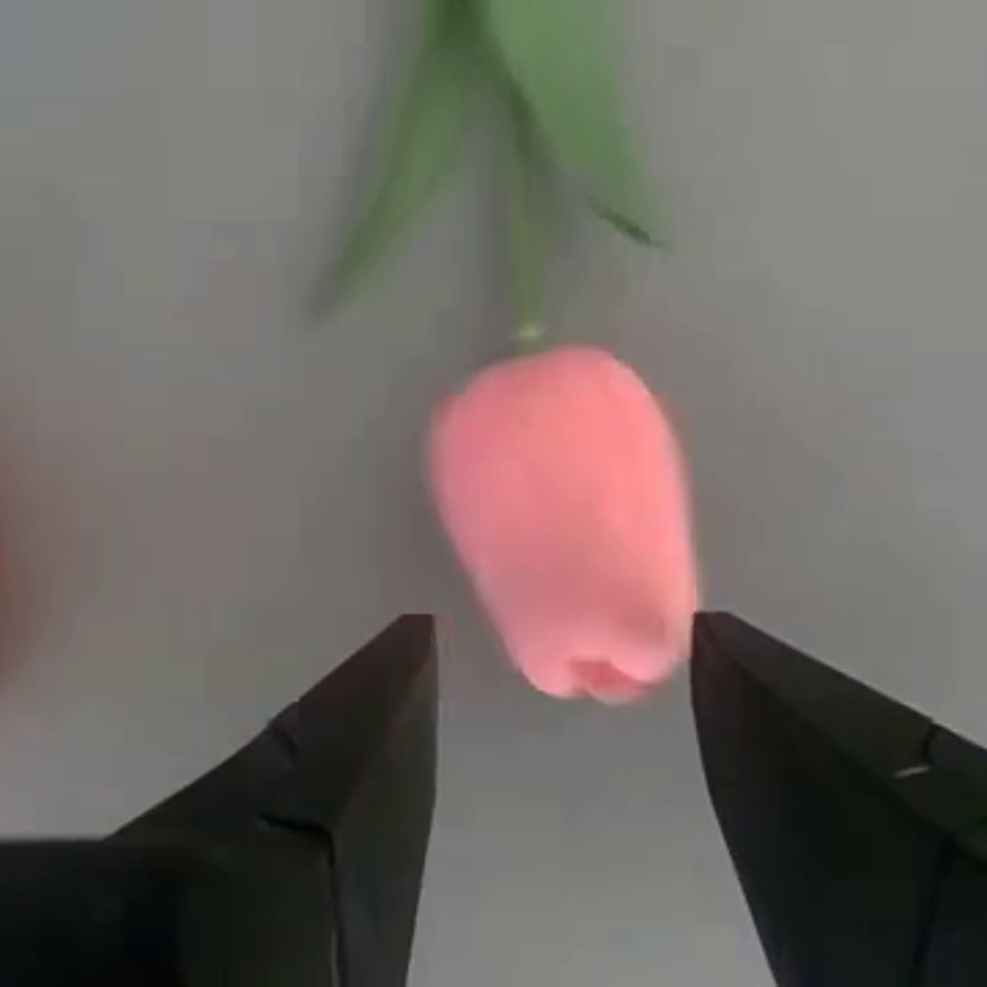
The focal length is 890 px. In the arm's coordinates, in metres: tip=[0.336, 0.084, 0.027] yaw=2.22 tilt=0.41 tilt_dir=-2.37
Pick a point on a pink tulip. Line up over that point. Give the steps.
Pink tulip: pixel (563, 522)
Spot straight below the gripper: (564, 644)
Offset right in the image: about -0.001 m
Offset up in the image: about 0.016 m
Image right, in the arm's axes = (cos(yaw), sin(yaw)) = (cos(2.22), sin(2.22)) = (-0.605, 0.797)
Image up, in the arm's axes = (-sin(yaw), cos(yaw)) = (-0.797, -0.605)
Move = offset right * image right + offset up * image up = -0.001 * (-0.605, 0.797) + 0.016 * (-0.797, -0.605) = (-0.012, -0.010) m
Target = tip + move = (0.336, 0.084) + (-0.012, -0.010) = (0.324, 0.074) m
Length of the move = sqrt((-0.012)^2 + (-0.010)^2) = 0.016 m
Lined up before the move (within 0.02 m)? 0.016 < 0.02, so yes
